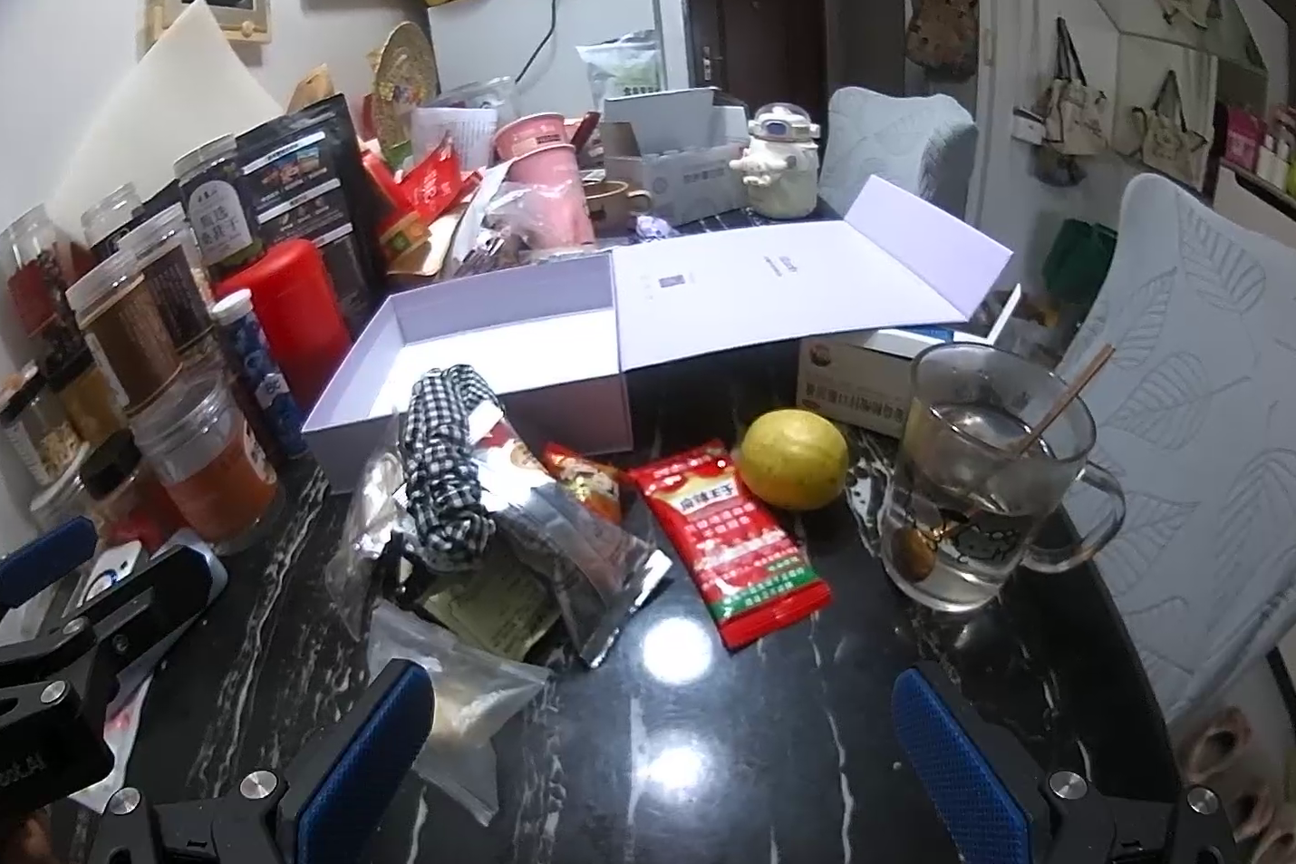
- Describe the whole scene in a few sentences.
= A dark marbled table is crowded with jars, food packets, an open pale purple box, a yellow fruit and a glass mug. Gripper jaws with blue pads reach in from the bottom and left edges. Behind the table are pale covered chairs, a dark door and some bags hanging on the wall.
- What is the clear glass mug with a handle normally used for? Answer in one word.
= Drinking
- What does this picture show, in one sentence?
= It shows a cluttered dark tabletop with food packets, jars, boxes and a glass mug, seen from a camera mounted near blue-padded grippers.
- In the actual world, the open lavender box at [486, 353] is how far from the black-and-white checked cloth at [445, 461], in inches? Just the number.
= 11.4
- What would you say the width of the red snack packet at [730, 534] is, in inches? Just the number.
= 2.1
